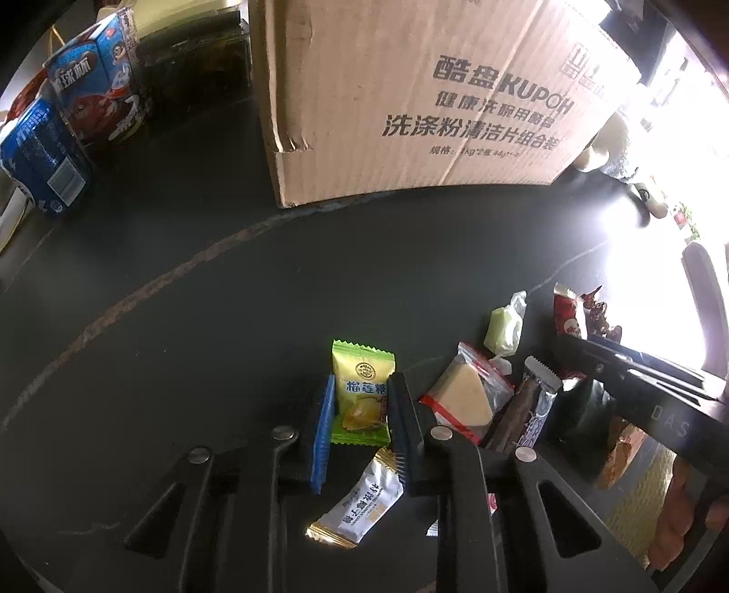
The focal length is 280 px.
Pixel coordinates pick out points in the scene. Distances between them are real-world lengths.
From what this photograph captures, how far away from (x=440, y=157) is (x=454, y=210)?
0.139 ft

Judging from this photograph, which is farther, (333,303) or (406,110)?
(333,303)

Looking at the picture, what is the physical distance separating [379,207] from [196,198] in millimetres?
118

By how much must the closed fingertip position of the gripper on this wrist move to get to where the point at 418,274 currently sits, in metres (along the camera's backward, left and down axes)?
(-0.021, -0.032, -0.054)

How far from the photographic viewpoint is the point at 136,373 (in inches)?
4.43

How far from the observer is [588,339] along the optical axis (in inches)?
5.66

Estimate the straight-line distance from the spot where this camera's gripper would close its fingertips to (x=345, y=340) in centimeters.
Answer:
2.2

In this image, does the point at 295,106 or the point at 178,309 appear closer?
the point at 295,106

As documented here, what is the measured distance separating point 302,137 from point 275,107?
0.066ft

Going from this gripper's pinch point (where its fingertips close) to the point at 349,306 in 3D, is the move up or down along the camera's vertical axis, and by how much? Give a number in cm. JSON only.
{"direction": "up", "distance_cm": 3.7}

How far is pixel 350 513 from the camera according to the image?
102 mm

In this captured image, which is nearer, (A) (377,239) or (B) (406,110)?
(B) (406,110)

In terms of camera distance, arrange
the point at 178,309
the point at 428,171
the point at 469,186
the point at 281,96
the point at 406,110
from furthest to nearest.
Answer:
the point at 469,186 > the point at 428,171 > the point at 178,309 > the point at 406,110 > the point at 281,96

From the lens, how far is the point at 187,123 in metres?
0.167

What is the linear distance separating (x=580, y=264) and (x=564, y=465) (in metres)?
0.159

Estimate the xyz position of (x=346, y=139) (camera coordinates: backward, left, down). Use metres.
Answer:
(-0.108, 0.006, -0.076)

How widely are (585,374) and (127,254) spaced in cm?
28.6

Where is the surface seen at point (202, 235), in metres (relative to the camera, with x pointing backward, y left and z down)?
(-0.141, 0.093, -0.044)

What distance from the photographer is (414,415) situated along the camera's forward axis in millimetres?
88

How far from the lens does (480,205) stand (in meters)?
0.176

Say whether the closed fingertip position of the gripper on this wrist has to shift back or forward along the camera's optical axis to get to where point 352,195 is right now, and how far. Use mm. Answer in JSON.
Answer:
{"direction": "forward", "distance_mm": 23}

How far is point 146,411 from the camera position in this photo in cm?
10.8

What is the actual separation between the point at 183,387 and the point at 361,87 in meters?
0.155

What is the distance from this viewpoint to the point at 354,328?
0.453ft

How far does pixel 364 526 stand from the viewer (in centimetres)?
10.2

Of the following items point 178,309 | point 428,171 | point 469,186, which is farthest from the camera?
point 469,186

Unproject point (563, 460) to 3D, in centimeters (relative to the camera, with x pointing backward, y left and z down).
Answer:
(-13.1, -13.6, 10.1)
